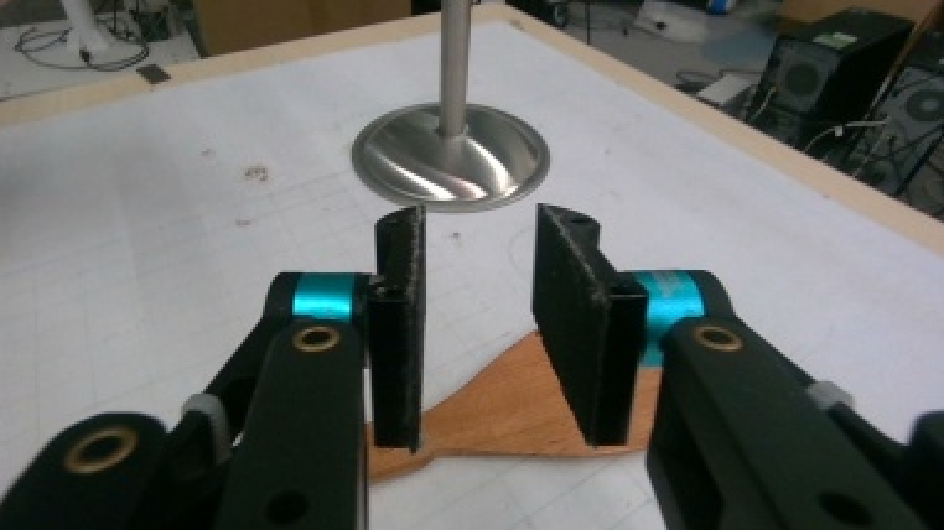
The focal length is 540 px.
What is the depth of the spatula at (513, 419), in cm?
24.7
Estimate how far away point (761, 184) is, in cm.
36.2
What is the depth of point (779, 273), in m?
0.295
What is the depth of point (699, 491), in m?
0.064
